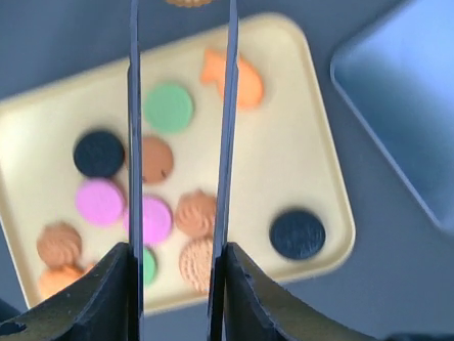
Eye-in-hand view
What does the black cookie at (298, 236) measure across?
A) 2 centimetres
B) 1 centimetre
C) 4 centimetres
Answer: C) 4 centimetres
Estimate the true distance between the black cookie at (298, 236) and the yellow tray at (286, 167). In centimetres, please.
Answer: 6 centimetres
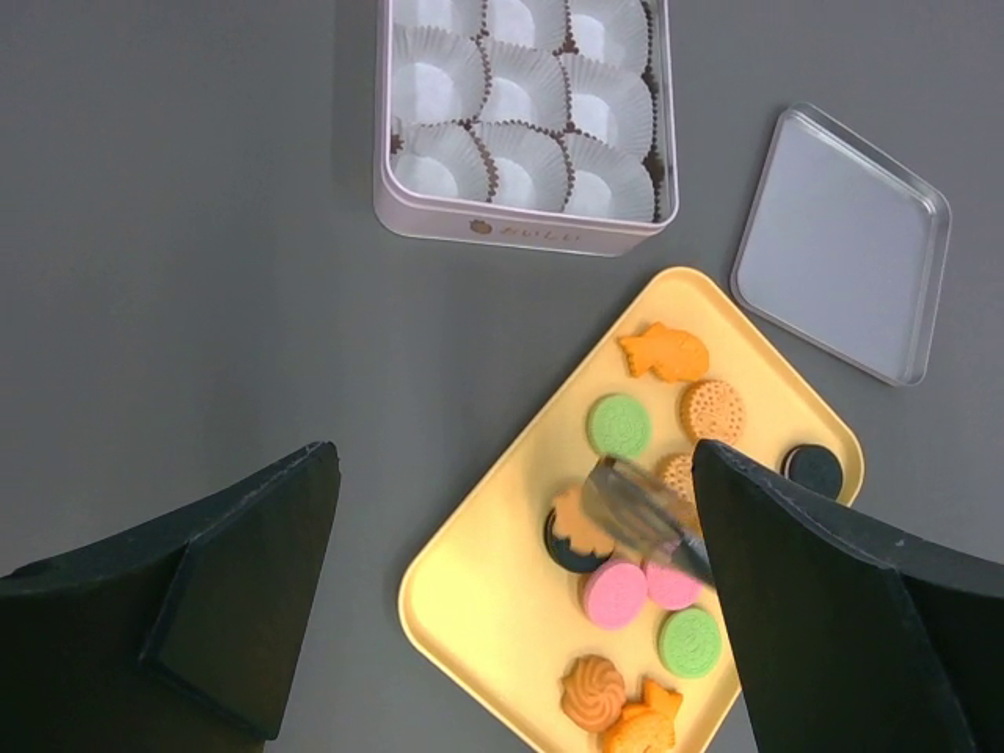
What does the orange cookie at (593, 697) measure across?
A) 4 centimetres
B) 9 centimetres
C) 6 centimetres
Answer: A) 4 centimetres
Estimate the true distance between the orange cookie at (593, 697) and the yellow tray at (487, 604).
A) 3 centimetres
B) 5 centimetres
C) 8 centimetres
Answer: C) 8 centimetres
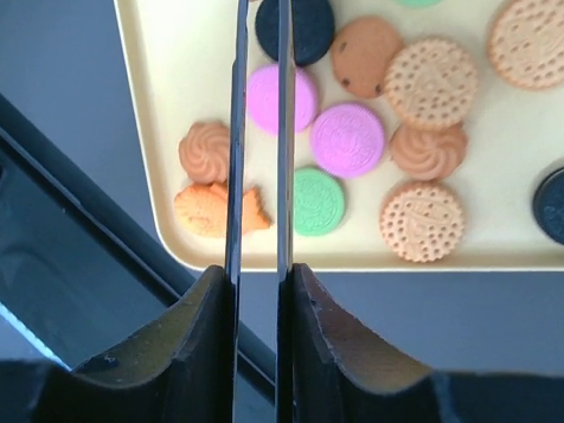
What does the dotted cookie at (431, 76) measure across?
A) 9 centimetres
B) 5 centimetres
Answer: B) 5 centimetres
Estimate the true distance between the orange cookie at (543, 39) and the dotted cookie at (431, 76).
A) 1 centimetre
B) 6 centimetres
C) 3 centimetres
Answer: B) 6 centimetres
